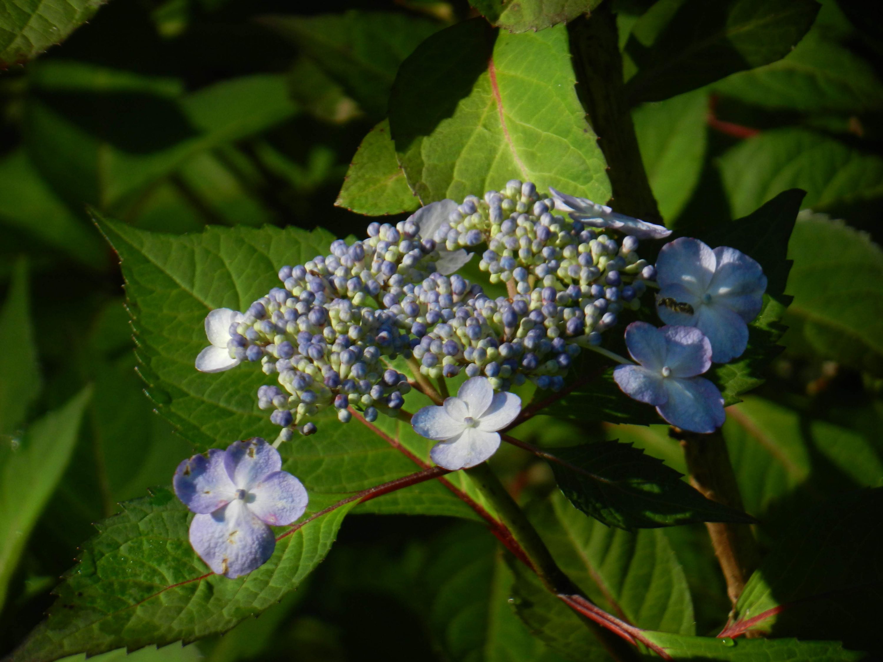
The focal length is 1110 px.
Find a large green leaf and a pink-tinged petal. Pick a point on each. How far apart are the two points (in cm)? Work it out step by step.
Large green leaf: at (232, 394), depth ≈ 26.1 cm
Pink-tinged petal: at (231, 539), depth ≈ 21.6 cm
Gap in the image plane ≈ 2.7 cm
Depth gap = 26.1 - 21.6 = 4.5 cm
Distance = sqrt(gap in the image plane^2 + depth gap^2) = sqrt(2.7^2 + 4.5^2) = 5.2 cm
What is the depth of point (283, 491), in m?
0.217
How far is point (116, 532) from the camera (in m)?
0.238
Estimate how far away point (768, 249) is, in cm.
23.6
